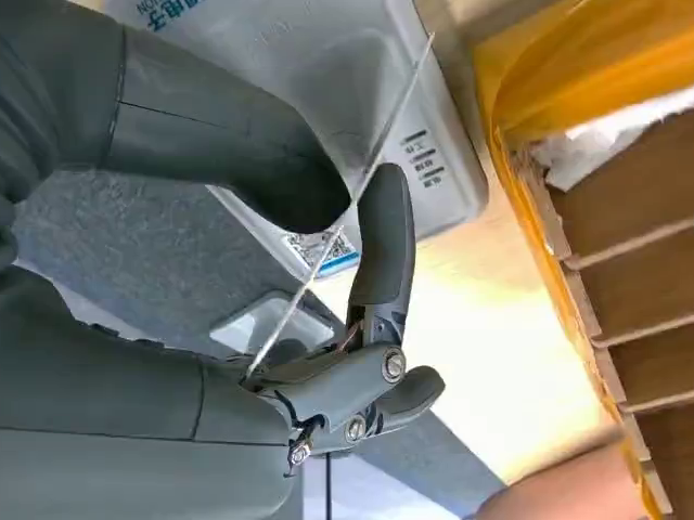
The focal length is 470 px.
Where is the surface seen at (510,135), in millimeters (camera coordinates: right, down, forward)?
(42, -32, 122)

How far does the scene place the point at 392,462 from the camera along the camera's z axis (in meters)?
2.53

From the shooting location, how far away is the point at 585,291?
0.12 metres

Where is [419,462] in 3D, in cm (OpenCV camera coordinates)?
(39.7, 111.1, 256.4)

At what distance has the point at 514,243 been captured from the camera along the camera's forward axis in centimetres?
22.8

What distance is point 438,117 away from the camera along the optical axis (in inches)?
5.85

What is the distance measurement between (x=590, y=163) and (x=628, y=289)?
0.04 meters

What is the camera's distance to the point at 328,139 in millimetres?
152

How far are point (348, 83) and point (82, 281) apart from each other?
143.5cm

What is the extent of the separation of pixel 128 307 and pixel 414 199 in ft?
4.77

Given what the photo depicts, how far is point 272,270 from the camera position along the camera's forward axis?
53.72 inches

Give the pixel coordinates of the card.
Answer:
(346, 217)

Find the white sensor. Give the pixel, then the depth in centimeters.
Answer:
(423, 130), 15.1 centimeters

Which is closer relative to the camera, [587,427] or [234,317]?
[587,427]

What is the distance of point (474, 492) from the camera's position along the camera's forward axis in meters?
3.06

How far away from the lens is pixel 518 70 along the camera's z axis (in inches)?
5.18

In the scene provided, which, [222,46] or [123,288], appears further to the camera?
[123,288]

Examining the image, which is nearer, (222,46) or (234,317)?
(222,46)

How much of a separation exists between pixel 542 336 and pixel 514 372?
4.3cm
